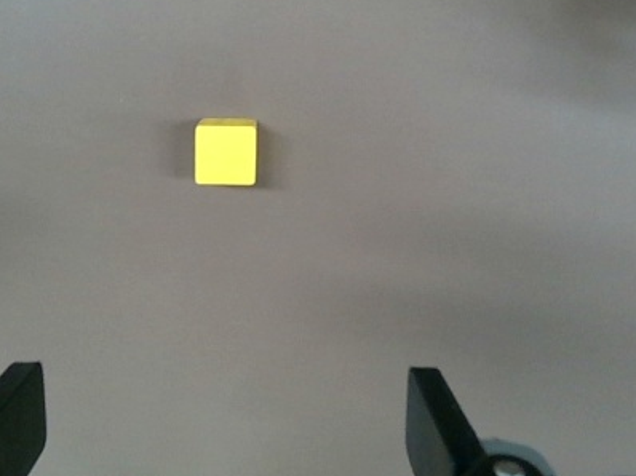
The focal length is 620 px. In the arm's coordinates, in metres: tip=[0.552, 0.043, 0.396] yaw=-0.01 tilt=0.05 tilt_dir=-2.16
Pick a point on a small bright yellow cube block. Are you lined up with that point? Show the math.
Small bright yellow cube block: at (224, 139)
Going straight down, the gripper lands at: (267, 155)
Offset right in the picture ≈ -0.033 m
Offset up in the picture ≈ 0.021 m
Picture right, in the arm's axes = (cos(yaw), sin(yaw)) = (cos(-0.01), sin(-0.01)) = (1.000, -0.010)
Picture up, in the arm's axes = (-sin(yaw), cos(yaw)) = (0.010, 1.000)
Move = offset right × picture right + offset up × picture up = -0.033 × (1.000, -0.010) + 0.021 × (0.010, 1.000) = (-0.033, 0.021) m
New position = tip + move = (0.552, 0.043) + (-0.033, 0.021) = (0.519, 0.064) m
Distance to move = √((-0.033)² + 0.021²) = 0.039 m
Lined up (within 0.02 m)? 0.039 ≥ 0.02, so no
